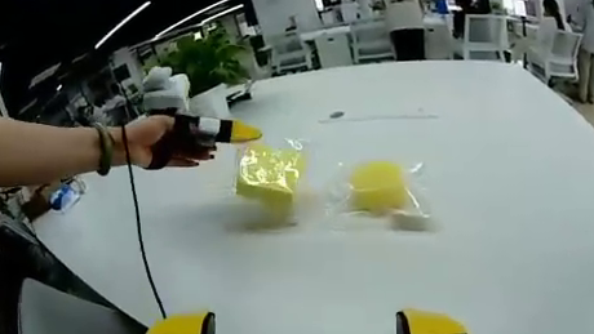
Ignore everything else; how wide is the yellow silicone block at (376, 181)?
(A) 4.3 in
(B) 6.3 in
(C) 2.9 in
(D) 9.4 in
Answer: (C)
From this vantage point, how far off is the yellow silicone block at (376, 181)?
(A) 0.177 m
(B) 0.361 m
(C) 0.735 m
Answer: (B)
